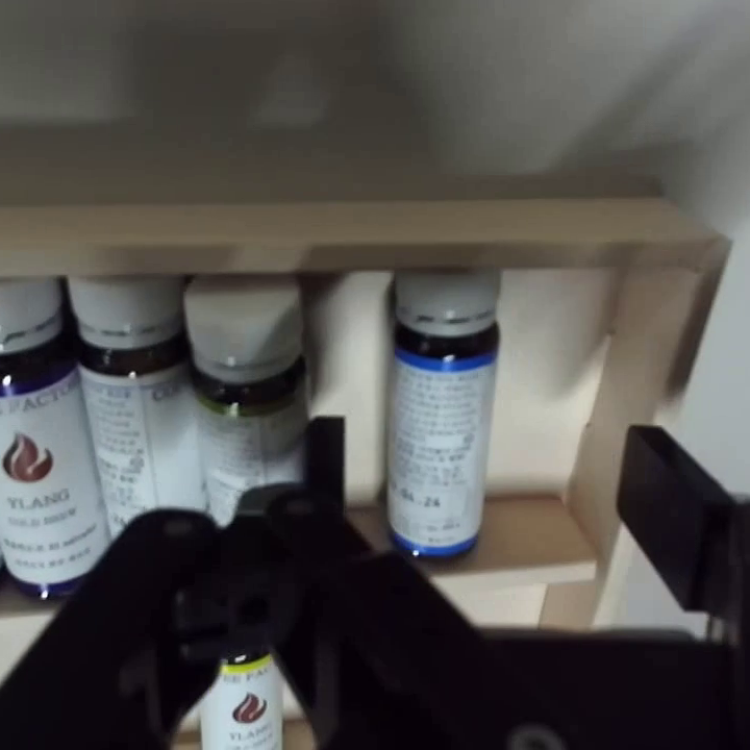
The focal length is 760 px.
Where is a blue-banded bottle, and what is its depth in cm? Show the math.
Location: (444, 439)
Edges: (388, 412), (492, 414)
Size in the image = √((492 - 388)² + (414 - 412)²) = 104 px
Real size ≈ 2.3 cm
Depth = focal length · real size / size in the image = 760 · 2.3 / 104 = 16.8 cm
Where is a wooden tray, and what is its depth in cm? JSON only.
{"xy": [574, 224], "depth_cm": 15.1}
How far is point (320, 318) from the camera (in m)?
0.176
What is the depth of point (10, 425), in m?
0.146
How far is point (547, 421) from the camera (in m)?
0.198
